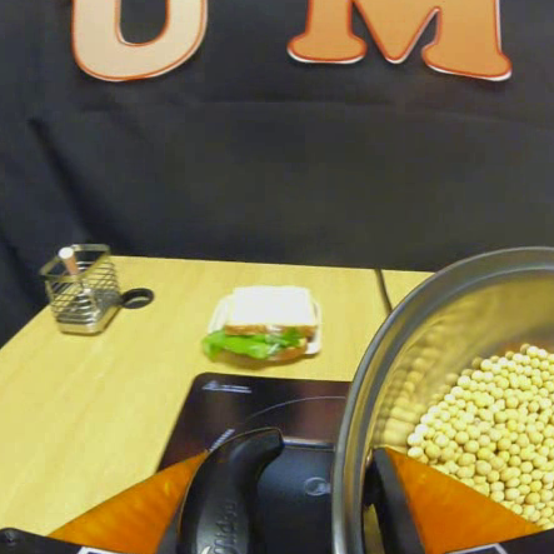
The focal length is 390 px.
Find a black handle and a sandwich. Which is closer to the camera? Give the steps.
Black handle: pixel (220, 549), depth ≈ 7.4 cm
Sandwich: pixel (265, 327), depth ≈ 42.6 cm
Depths: 7.4 < 42.6
Closer to the camera: black handle
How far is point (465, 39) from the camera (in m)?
0.419
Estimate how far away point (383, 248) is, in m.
0.637
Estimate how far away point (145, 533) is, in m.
0.078
